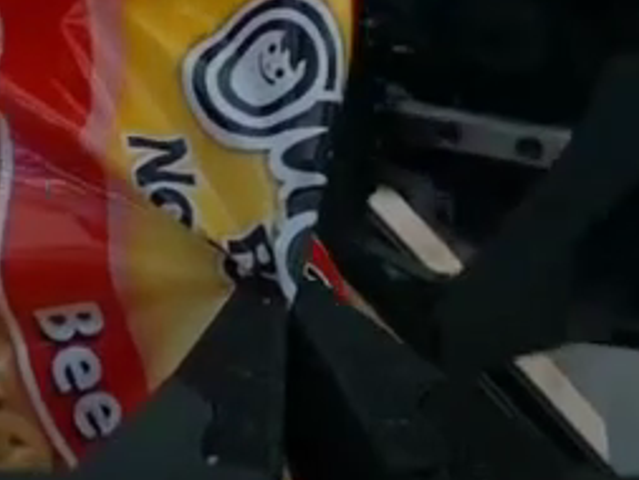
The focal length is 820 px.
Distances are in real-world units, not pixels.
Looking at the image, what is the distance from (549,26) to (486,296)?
89 mm

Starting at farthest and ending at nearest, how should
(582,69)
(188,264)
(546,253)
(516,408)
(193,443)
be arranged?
(516,408)
(582,69)
(546,253)
(188,264)
(193,443)

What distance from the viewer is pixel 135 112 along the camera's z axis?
0.11 meters

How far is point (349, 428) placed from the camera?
0.239 ft

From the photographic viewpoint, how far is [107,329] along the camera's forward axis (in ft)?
0.37

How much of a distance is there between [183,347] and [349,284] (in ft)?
1.38

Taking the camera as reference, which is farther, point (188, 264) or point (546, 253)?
point (546, 253)

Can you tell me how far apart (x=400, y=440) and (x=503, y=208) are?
0.553 feet

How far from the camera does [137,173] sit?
0.11 metres

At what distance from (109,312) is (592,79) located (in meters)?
0.14

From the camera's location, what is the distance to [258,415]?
0.07m

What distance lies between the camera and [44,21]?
116 mm

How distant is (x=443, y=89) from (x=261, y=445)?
0.555 feet

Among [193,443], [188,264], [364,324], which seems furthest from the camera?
[188,264]

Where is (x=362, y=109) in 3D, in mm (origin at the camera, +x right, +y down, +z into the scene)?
(11, -35, 223)

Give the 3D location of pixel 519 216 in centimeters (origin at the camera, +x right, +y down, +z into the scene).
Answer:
(3.8, -0.5, 16.4)

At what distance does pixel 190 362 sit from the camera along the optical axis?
79mm

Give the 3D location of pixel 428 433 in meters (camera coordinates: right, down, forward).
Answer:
(0.008, 0.015, 0.068)

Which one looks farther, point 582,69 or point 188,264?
point 582,69

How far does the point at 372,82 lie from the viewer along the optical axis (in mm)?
225

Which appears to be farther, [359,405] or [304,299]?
[304,299]

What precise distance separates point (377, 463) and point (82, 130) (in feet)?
0.23

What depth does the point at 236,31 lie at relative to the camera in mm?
111
